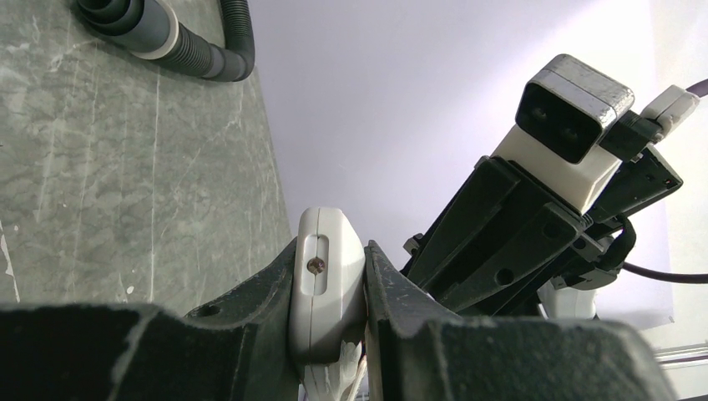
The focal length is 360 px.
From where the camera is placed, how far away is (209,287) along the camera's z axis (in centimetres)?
40.6

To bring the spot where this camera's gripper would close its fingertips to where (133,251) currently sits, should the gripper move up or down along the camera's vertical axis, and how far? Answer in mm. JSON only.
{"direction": "down", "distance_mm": 23}

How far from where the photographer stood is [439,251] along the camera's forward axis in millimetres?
197

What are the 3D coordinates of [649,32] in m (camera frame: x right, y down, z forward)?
(0.648, -0.374, 0.781)

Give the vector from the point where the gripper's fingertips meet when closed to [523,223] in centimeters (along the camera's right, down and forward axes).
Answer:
(9.6, -0.7, 4.0)

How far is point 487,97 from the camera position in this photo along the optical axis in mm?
795

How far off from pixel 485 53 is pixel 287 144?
1.587 feet

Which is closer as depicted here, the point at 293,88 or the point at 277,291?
the point at 277,291

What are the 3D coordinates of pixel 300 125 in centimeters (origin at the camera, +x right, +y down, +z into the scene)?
(-12.0, -17.5, 81.9)

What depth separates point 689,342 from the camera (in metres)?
0.903

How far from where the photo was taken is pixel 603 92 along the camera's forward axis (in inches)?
6.35

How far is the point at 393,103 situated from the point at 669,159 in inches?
26.19

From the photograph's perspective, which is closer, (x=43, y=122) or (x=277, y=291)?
(x=277, y=291)

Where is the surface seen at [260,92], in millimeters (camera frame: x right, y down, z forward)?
(-198, -237, 773)

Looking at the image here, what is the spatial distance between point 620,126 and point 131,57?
397 mm

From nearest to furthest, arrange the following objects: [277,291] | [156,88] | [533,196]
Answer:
[277,291]
[533,196]
[156,88]

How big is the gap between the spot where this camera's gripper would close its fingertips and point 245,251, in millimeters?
409

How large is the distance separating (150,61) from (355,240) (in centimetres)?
35.8

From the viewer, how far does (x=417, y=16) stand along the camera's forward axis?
2.609 ft

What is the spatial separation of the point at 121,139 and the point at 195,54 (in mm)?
132

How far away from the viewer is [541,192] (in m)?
0.188

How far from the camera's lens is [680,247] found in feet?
2.842

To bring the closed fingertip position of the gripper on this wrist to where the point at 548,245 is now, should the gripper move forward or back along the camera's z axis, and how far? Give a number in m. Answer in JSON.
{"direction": "forward", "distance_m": 0.029}

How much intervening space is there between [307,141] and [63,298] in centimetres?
63.1

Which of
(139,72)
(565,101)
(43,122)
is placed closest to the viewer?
(565,101)

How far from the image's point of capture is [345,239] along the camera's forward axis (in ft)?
0.353

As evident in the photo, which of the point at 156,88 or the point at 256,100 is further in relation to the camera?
the point at 256,100
